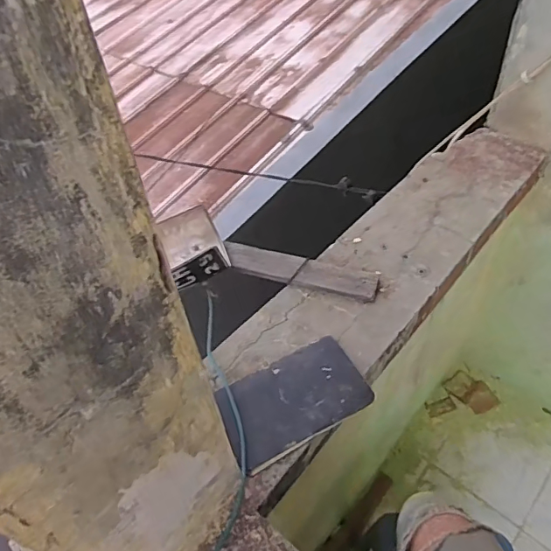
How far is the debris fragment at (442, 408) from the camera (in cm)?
165.5
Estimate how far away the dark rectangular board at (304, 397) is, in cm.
72.5
